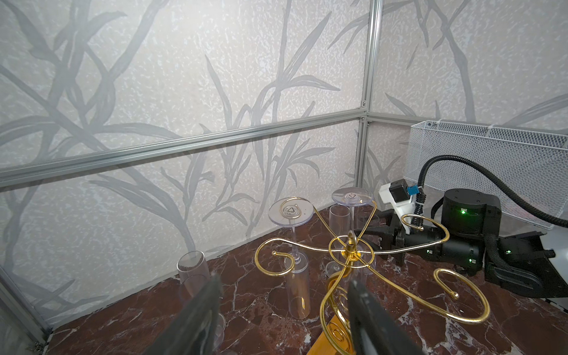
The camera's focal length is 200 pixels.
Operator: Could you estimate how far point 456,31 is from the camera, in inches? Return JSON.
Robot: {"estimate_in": 23.3}
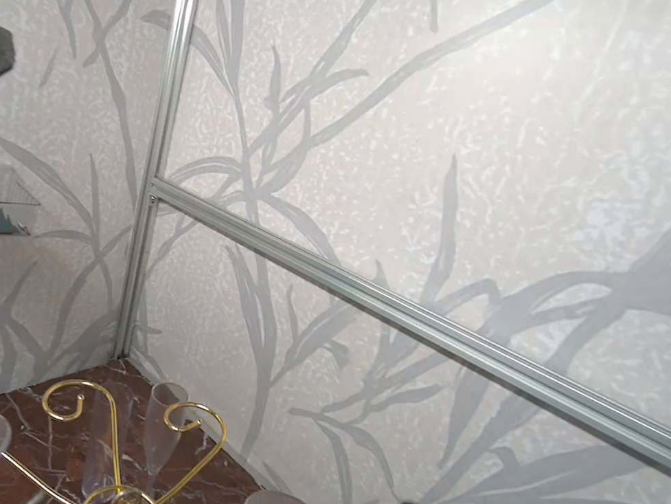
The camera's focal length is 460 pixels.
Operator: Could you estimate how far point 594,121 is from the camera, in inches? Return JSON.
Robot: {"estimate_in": 24.5}
